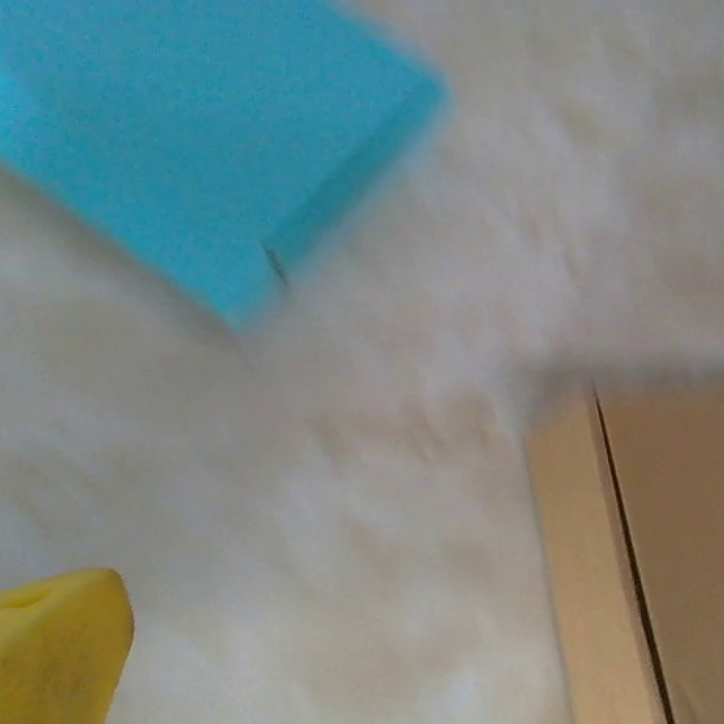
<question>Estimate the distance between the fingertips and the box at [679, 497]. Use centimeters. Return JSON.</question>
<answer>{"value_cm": 13.8}</answer>
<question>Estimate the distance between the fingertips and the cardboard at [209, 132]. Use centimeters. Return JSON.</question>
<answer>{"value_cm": 20.2}</answer>
